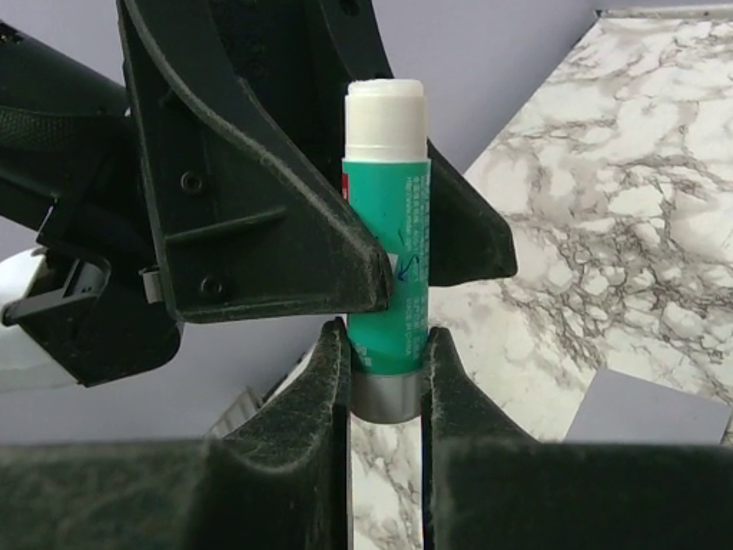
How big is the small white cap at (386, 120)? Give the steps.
True size ≈ 1.7 cm
Opposite edges: (386, 79), (386, 161)
Size in pixels = 161 - 79 = 82 px
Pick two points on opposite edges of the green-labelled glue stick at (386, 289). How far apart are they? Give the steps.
True size ≈ 7.4 cm
Opposite edges: (386, 80), (386, 423)
Size in pixels = 423 - 80 = 343 px
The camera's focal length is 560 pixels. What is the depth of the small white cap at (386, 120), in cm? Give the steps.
Depth = focal length × true size / size in pixels = 560 × 1.7 / 82 = 11.6 cm
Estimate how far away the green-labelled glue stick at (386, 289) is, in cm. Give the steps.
Depth = focal length × true size / size in pixels = 560 × 7.4 / 343 = 12.1 cm
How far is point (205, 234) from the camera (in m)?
0.151
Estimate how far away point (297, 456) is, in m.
0.070
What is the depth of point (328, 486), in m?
0.066
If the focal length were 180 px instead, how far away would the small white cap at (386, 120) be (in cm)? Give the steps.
Depth = focal length × true size / size in pixels = 180 × 1.7 / 82 = 3.7 cm
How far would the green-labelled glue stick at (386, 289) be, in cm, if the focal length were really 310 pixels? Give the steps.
Depth = focal length × true size / size in pixels = 310 × 7.4 / 343 = 6.7 cm
